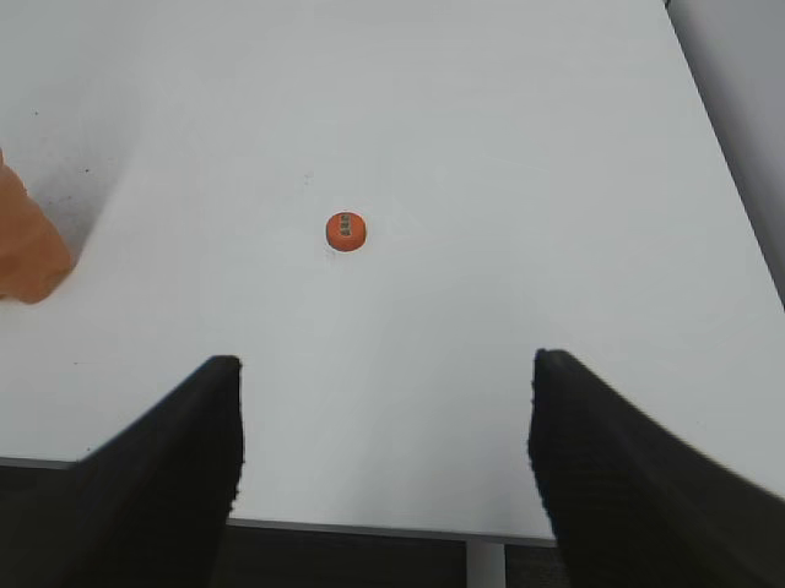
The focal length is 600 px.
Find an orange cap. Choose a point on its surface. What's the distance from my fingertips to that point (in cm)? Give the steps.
Where the fingertips would meet: at (389, 397), depth ≈ 12.1 cm
Orange cap: at (347, 232), depth ≈ 42.4 cm
Ahead = object depth - fingertip depth = 42.4 - 12.1 = 30.3 cm
Right of the fingertips ≈ -3.3 cm
Down from the fingertips ≈ -5.4 cm
Distance = sqrt(ahead^2 + right^2 + down^2) = sqrt(30.3^2 + (-3.3)^2 + (-5.4)^2) = 31.0 cm
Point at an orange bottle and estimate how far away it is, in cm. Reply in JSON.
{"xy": [37, 262], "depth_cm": 38.0}
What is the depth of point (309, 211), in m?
0.450
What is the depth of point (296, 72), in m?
0.548
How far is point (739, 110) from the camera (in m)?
0.524
